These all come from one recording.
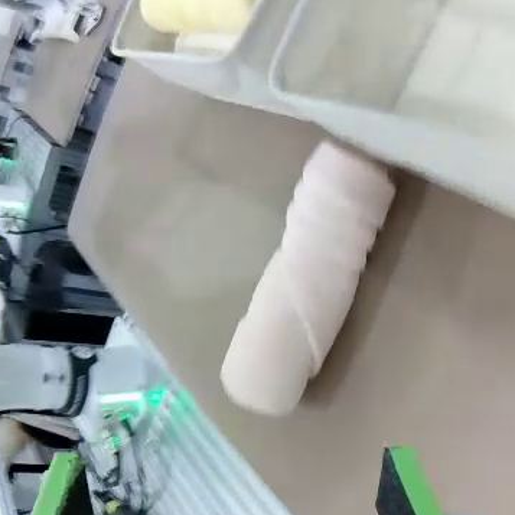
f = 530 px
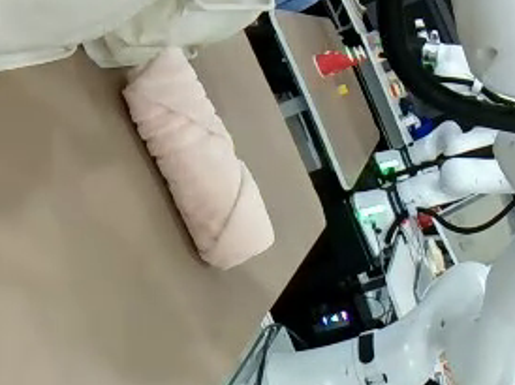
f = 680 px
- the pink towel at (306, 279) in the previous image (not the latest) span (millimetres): 209
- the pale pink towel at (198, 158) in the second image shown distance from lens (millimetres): 625
